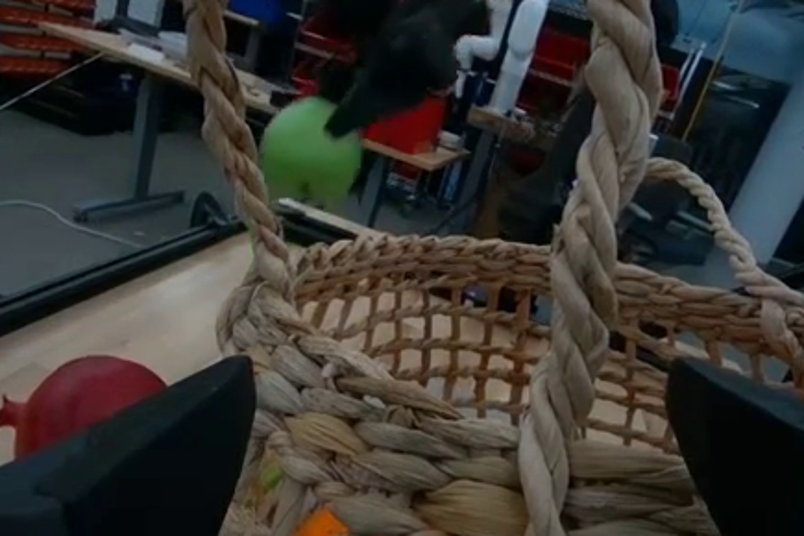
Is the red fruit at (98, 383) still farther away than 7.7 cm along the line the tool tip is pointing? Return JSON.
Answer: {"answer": true}
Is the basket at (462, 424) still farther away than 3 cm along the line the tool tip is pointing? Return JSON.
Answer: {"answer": false}
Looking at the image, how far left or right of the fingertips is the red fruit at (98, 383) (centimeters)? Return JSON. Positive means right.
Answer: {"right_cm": -18.2}
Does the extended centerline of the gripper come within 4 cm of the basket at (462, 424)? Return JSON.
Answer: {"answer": true}
